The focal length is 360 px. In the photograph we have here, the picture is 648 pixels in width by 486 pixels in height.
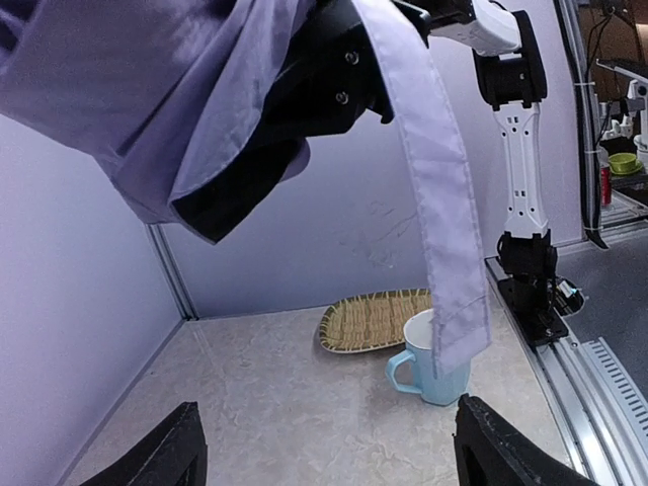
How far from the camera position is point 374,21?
8.7 cm

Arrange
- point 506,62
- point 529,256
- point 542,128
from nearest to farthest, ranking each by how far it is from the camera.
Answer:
point 506,62, point 529,256, point 542,128

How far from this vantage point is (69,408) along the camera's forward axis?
18.54 inches

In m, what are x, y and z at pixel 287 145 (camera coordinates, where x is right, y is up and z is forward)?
(-0.016, 0.043, 0.151)

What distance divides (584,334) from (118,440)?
0.765m

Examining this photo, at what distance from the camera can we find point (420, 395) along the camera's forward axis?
0.447 metres

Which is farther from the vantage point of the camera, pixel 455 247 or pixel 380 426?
pixel 380 426

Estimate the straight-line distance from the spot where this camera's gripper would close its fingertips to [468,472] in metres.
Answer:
0.043

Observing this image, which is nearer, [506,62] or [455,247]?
[455,247]

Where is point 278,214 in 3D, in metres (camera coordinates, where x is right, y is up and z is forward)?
(-0.101, 0.065, 0.784)

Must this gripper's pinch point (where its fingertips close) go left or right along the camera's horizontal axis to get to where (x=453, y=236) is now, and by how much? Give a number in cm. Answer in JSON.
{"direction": "right", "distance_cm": 4.1}

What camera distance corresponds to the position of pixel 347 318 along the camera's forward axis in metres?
0.655

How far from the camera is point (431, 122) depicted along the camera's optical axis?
10.1 centimetres

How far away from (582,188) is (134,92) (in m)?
0.849

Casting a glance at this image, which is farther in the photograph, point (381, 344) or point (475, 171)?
point (475, 171)

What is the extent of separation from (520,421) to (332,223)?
0.544 meters

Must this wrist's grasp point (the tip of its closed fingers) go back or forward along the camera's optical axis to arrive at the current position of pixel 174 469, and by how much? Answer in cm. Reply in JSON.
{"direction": "back", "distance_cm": 2.1}

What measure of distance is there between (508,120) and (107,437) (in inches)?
31.59

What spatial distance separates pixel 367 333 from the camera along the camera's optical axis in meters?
0.613

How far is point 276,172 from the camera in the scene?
151mm

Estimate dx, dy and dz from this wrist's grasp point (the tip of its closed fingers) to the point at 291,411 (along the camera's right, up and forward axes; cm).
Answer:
(-5.1, -19.3, 38.7)

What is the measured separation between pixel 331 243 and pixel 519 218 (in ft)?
1.389

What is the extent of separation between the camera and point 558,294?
0.542 meters

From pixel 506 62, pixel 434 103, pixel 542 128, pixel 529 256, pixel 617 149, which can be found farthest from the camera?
pixel 617 149

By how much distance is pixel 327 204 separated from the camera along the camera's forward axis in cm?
76.1

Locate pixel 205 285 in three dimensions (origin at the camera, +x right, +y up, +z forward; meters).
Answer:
(-0.309, -0.106, 0.884)

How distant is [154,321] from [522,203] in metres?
0.792
